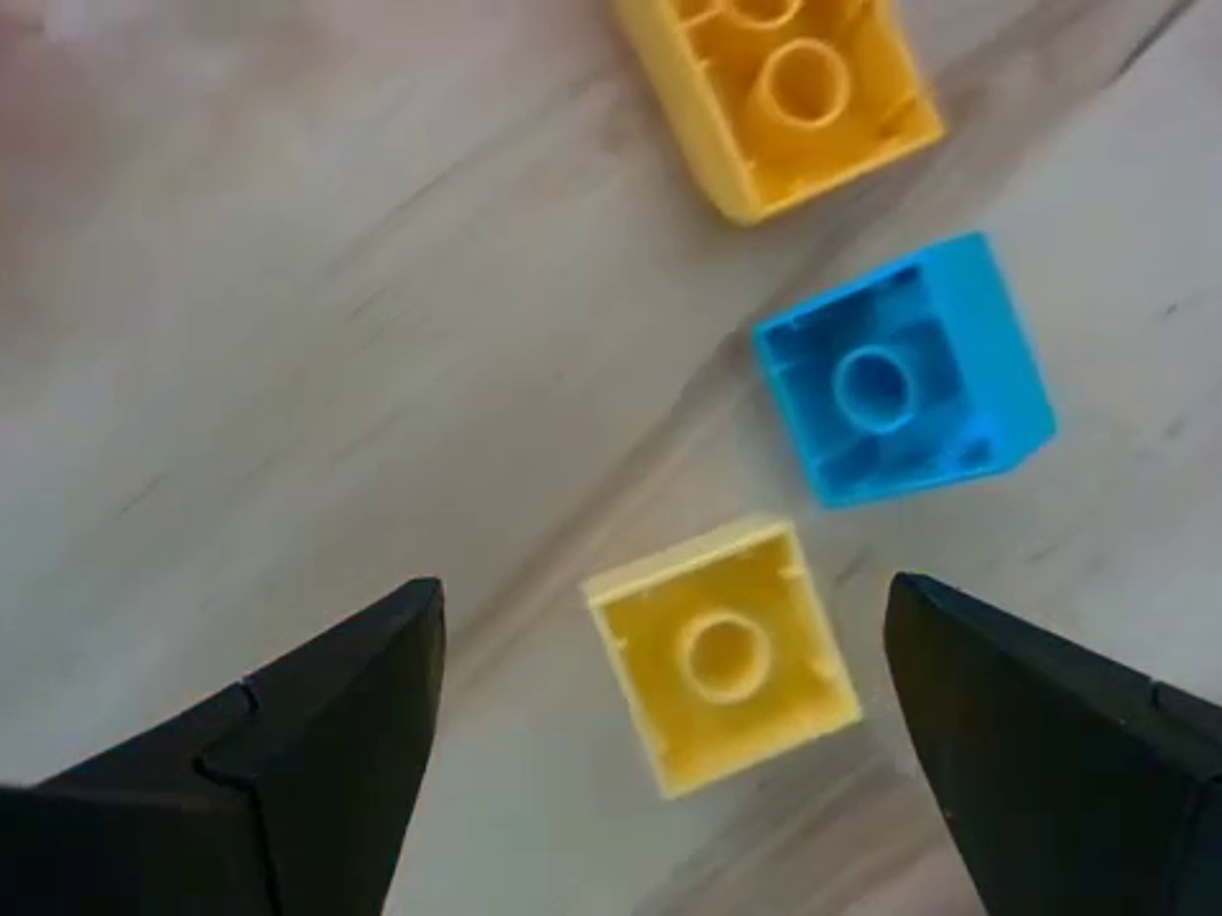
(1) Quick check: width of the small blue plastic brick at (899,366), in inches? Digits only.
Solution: 1.4
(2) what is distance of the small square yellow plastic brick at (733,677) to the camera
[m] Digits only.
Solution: 0.123
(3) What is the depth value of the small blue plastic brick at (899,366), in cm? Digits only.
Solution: 11.8
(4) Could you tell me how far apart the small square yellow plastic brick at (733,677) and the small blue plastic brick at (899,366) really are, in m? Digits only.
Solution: 0.052
